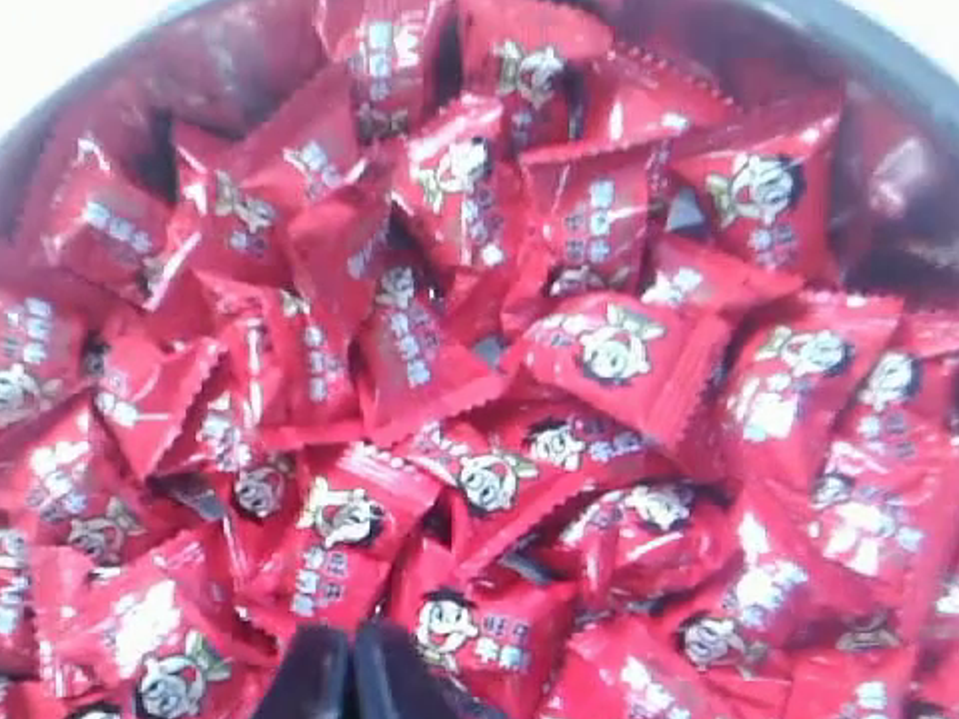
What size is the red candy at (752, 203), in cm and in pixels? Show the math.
Physical span ≈ 2.8 cm
Edges: (749, 261), (757, 111)
Apparent span = sqrt((757 - 749)^2 + (261 - 111)^2) = 150 px
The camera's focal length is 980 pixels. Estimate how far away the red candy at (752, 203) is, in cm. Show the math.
Depth = focal length * physical span / apparent span = 980 * 2.8 / 150 = 18.3 cm
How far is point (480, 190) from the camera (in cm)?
19.4
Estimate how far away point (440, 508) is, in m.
0.184
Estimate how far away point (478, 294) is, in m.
0.199
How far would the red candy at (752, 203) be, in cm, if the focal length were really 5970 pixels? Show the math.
Depth = focal length * physical span / apparent span = 5970 * 2.8 / 150 = 111.4 cm
